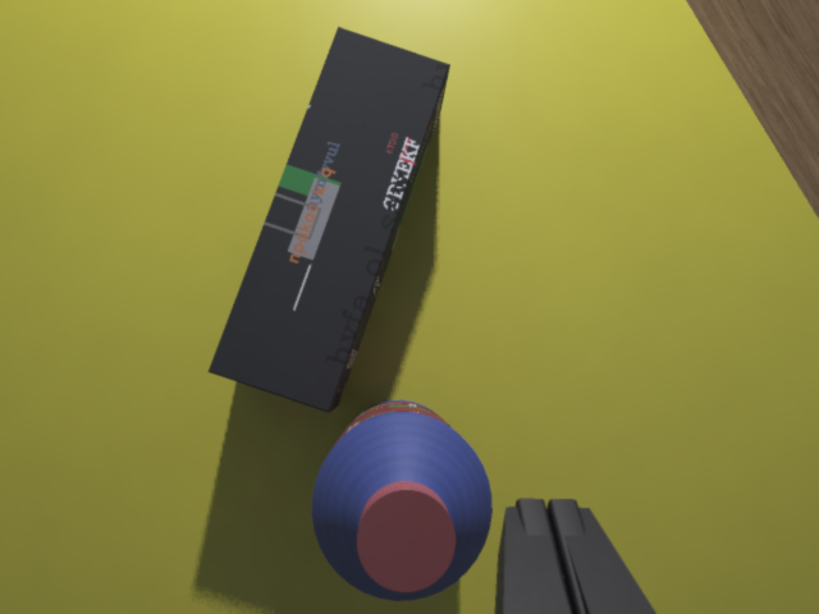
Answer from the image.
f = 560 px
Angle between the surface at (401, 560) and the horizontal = 0 degrees
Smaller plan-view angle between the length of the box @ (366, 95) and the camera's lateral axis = 71 degrees
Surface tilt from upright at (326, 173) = 90 degrees
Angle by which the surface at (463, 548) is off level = 52 degrees
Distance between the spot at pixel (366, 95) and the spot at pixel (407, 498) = 0.193 m
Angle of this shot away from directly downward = 7 degrees
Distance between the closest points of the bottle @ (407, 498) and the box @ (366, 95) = 0.011 m
